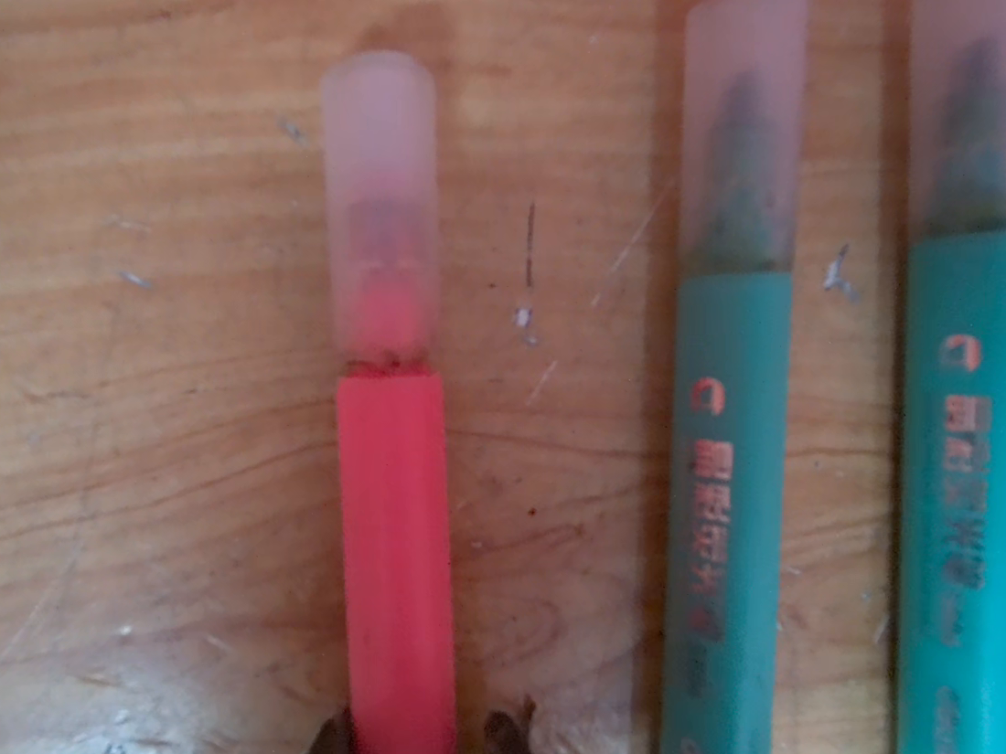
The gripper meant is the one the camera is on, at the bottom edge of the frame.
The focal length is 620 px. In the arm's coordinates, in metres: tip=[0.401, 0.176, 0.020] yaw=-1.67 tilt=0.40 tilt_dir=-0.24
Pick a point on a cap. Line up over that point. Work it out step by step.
Cap: at (381, 189)
Spot straight below the gripper: (412, 748)
Gap right in the image ≈ -0.005 m
Gap up in the image ≈ 0.079 m
Image right, in the arm's axes = (cos(yaw), sin(yaw)) = (cos(-1.67), sin(-1.67)) = (-0.099, -0.995)
Image up, in the arm's axes = (-sin(yaw), cos(yaw)) = (0.995, -0.099)
Move = gap right × image right + gap up × image up = -0.005 × (-0.099, -0.995) + 0.079 × (0.995, -0.099) = (0.079, -0.003) m
Goal = tip + move = (0.401, 0.176) + (0.079, -0.003) = (0.480, 0.173) m
Length of the move = √(0.079² + (-0.003)²) = 0.079 m
Lined up to begin with (within 0.02 m)? 0.079 ≥ 0.02, so no
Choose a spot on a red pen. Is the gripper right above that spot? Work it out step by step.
Red pen: at (397, 550)
Spot straight below the gripper: (412, 748)
Gap right in the image ≈ -0.002 m
Gap up in the image ≈ 0.032 m
Image right, in the arm's axes = (cos(yaw), sin(yaw)) = (cos(-1.67), sin(-1.67)) = (-0.099, -0.995)
Image up, in the arm's axes = (-sin(yaw), cos(yaw)) = (0.995, -0.099)
Move = gap right × image right + gap up × image up = -0.002 × (-0.099, -0.995) + 0.032 × (0.995, -0.099) = (0.032, -0.001) m
Goal = tip + move = (0.401, 0.176) + (0.032, -0.001) = (0.433, 0.175) m
Length of the move = √(0.032² + (-0.001)²) = 0.032 m
Lined up (within 0.02 m)? 0.032 ≥ 0.02, so no
